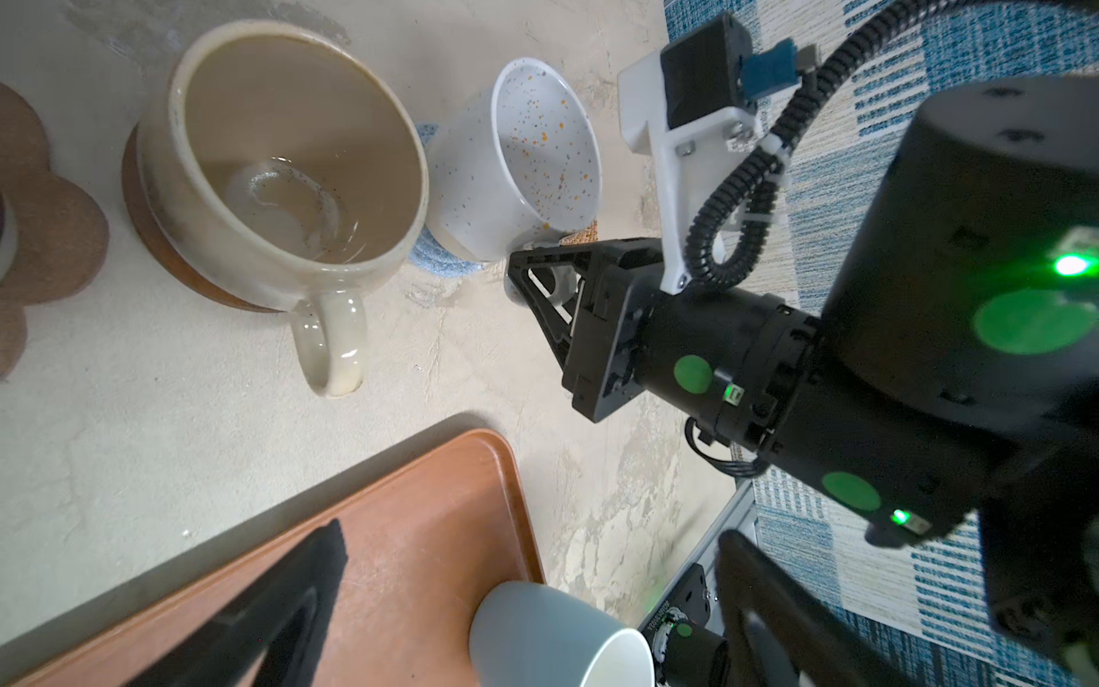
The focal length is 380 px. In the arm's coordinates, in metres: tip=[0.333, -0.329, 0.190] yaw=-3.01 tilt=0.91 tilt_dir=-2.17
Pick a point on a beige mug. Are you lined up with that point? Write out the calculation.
Beige mug: pixel (284, 168)
Going straight down, the gripper lands at: (326, 465)
Offset right in the picture ≈ -0.036 m
Offset up in the picture ≈ 0.151 m
Picture right, in the arm's axes = (cos(yaw), sin(yaw)) = (cos(-3.01), sin(-3.01)) = (-0.991, -0.131)
Picture up, in the arm's axes = (-sin(yaw), cos(yaw)) = (0.131, -0.991)
Move = offset right × picture right + offset up × picture up = -0.036 × (-0.991, -0.131) + 0.151 × (0.131, -0.991) = (0.055, -0.145) m
Goal = tip + move = (0.333, -0.329) + (0.055, -0.145) = (0.388, -0.474) m
Distance to move = √(0.055² + (-0.145)²) = 0.155 m
Lined up (within 0.02 m)? 0.155 ≥ 0.02, so no
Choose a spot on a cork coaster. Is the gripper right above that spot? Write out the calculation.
Cork coaster: pixel (154, 244)
Going straight down, the gripper lands at: (326, 465)
Offset right in the picture ≈ -0.083 m
Offset up in the picture ≈ 0.100 m
Picture right, in the arm's axes = (cos(yaw), sin(yaw)) = (cos(-3.01), sin(-3.01)) = (-0.991, -0.131)
Picture up, in the arm's axes = (-sin(yaw), cos(yaw)) = (0.131, -0.991)
Move = offset right × picture right + offset up × picture up = -0.083 × (-0.991, -0.131) + 0.100 × (0.131, -0.991) = (0.095, -0.088) m
Goal = tip + move = (0.333, -0.329) + (0.095, -0.088) = (0.428, -0.417) m
Distance to move = √(0.095² + (-0.088)²) = 0.129 m
Lined up (within 0.02 m)? 0.129 ≥ 0.02, so no
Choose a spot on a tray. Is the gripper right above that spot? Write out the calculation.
Tray: pixel (437, 528)
Going straight down, the gripper lands at: (326, 465)
Offset right in the picture ≈ 0.072 m
Offset up in the picture ≈ -0.046 m
Picture right, in the arm's axes = (cos(yaw), sin(yaw)) = (cos(-3.01), sin(-3.01)) = (-0.991, -0.131)
Picture up, in the arm's axes = (-sin(yaw), cos(yaw)) = (0.131, -0.991)
Move = offset right × picture right + offset up × picture up = 0.072 × (-0.991, -0.131) + (-0.046) × (0.131, -0.991) = (-0.077, 0.036) m
Goal = tip + move = (0.333, -0.329) + (-0.077, 0.036) = (0.256, -0.293) m
Distance to move = √((-0.077)² + 0.036²) = 0.085 m
Lined up (within 0.02 m)? 0.085 ≥ 0.02, so no
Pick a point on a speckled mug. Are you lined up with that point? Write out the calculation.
Speckled mug: pixel (486, 201)
Going straight down, the gripper lands at: (326, 465)
Offset right in the picture ≈ 0.044 m
Offset up in the picture ≈ 0.130 m
Picture right, in the arm's axes = (cos(yaw), sin(yaw)) = (cos(-3.01), sin(-3.01)) = (-0.991, -0.131)
Picture up, in the arm's axes = (-sin(yaw), cos(yaw)) = (0.131, -0.991)
Move = offset right × picture right + offset up × picture up = 0.044 × (-0.991, -0.131) + 0.130 × (0.131, -0.991) = (-0.027, -0.135) m
Goal = tip + move = (0.333, -0.329) + (-0.027, -0.135) = (0.306, -0.464) m
Distance to move = √((-0.027)² + (-0.135)²) = 0.138 m
Lined up (within 0.02 m)? 0.138 ≥ 0.02, so no
